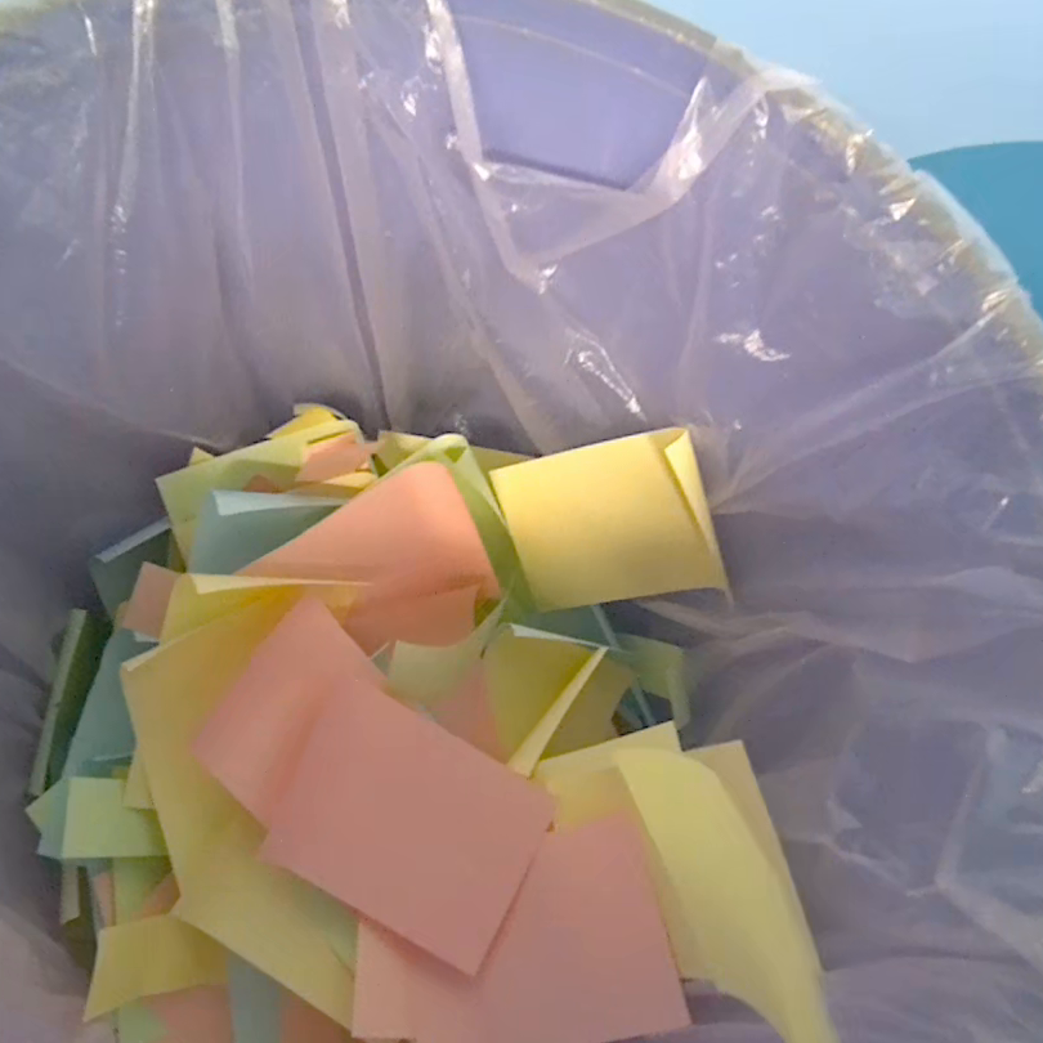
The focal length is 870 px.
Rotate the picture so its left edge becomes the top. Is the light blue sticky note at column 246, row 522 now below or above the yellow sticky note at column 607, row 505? Above.
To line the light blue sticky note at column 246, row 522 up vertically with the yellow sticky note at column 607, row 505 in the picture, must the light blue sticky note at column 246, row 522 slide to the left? No.
